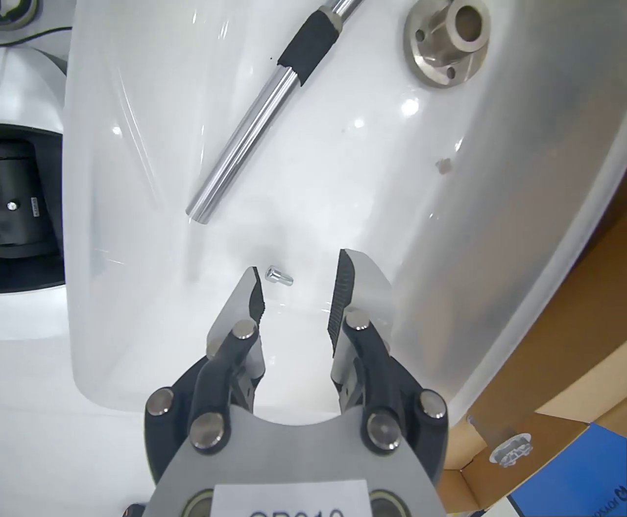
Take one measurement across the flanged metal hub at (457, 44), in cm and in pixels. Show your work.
Real span ≈ 4.7 cm
Edges: (404, 44), (488, 44)
Span in pixels = 488 − 404 = 84 px
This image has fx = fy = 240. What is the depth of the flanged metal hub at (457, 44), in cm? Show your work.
Distance from the camera = focal length × real span ÷ span in pixels = 240 × 4.7 ÷ 84 = 13.4 cm
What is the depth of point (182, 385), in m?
0.070
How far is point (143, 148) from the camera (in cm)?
14.7
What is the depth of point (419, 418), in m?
0.059
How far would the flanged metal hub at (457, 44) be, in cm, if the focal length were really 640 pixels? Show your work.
Distance from the camera = focal length × real span ÷ span in pixels = 640 × 4.7 ÷ 84 = 35.8 cm
